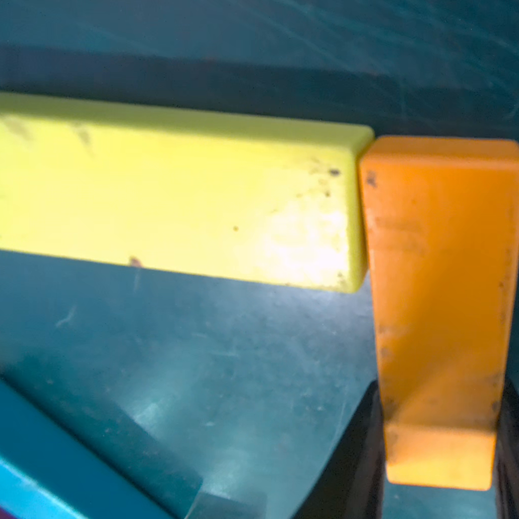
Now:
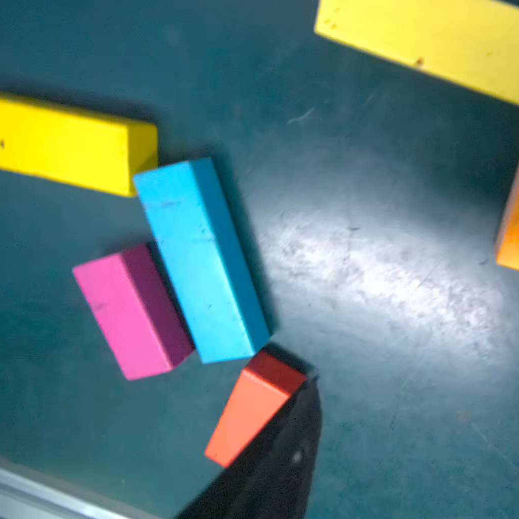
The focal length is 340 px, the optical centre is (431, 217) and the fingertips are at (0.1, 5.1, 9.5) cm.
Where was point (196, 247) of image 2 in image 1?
[22, 495]
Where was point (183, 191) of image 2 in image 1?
out of view
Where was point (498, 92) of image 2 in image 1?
[280, 282]
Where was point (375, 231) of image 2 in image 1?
[223, 443]
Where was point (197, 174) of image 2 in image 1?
out of view
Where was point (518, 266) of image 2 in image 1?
[422, 480]
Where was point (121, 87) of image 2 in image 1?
out of view
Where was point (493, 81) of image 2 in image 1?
[264, 269]
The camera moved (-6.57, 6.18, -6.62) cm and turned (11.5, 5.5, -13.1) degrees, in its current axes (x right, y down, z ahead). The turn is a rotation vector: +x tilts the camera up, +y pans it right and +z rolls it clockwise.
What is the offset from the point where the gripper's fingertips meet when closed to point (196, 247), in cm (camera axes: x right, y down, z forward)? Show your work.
In image 1: (22, 495)
Lens distortion: small
With the camera's turn undone = (22, 495) rotated by (-11.5, -5.5, 13.1) degrees = (-259, 541)
Shift in x = -259 − 196 = -455 px
Pixels from centre = -259 − 431 = -690 px
Depth = (focal length × move right − pixels from centre × move ahead) / shift = (340 × (-6.57) − (-690) × (-6.62)) / (-455) = (-2233.8 − 4567.8) / (-455) = -6801.6 / (-455) = 14.9 cm
Right of the camera = (x − centre x) × depth / focal length = (196 − 431) × 14.9 / 340 = -10.3 cm
Down from the camera = (y − centre y) × depth / focal length = (247 − 217) × 14.9 / 340 = 1.3 cm
Offset = (right, down, depth) − fingertips = (-10.3, 1.3, 14.9) − (0.1, 5.1, 9.5) = (-10.4, -3.8, 5.4) cm
Between the fingers? no
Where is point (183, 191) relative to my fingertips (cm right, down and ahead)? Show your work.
In image 1: out of view, so can't triangulate
Depth by eye ≈ 14.8 cm
Right of the camera = (x − centre x) × depth / focal length = (183 − 431) × 14.8 / 340 = -10.8 cm
Down from the camera = (y − centre y) × depth / focal length = (191 − 217) × 14.8 / 340 = -1.1 cm
Offset = (right, down, depth) − fingertips = (-10.8, -1.1, 14.8) − (0.1, 5.1, 9.5) = (-10.9, -6.2, 5.3) cm
Between the fingers? no
